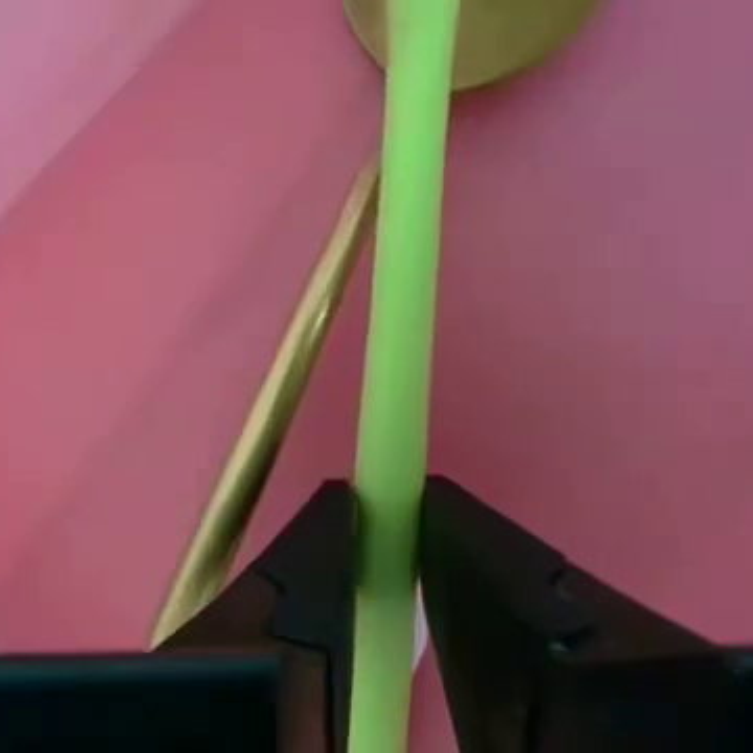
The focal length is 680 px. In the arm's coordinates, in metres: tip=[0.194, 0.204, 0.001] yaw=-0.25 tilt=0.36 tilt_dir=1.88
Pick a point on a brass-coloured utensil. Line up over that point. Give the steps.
Brass-coloured utensil: pixel (270, 427)
Going straight down, the gripper lands at: (378, 501)
Gap right in the image: about -0.020 m
Gap up in the image: about 0.010 m
Image right, in the arm's axes = (cos(yaw), sin(yaw)) = (cos(-0.25), sin(-0.25)) = (0.969, -0.247)
Image up, in the arm's axes = (-sin(yaw), cos(yaw)) = (0.247, 0.969)
Move = gap right * image right + gap up * image up = -0.020 * (0.969, -0.247) + 0.010 * (0.247, 0.969) = (-0.017, 0.015) m
Target = tip + move = (0.194, 0.204) + (-0.017, 0.015) = (0.177, 0.219) m
Length of the move = sqrt((-0.017)^2 + 0.015^2) = 0.023 m
Lined up to begin with (within 0.02 m)? 0.023 >= 0.02, so no
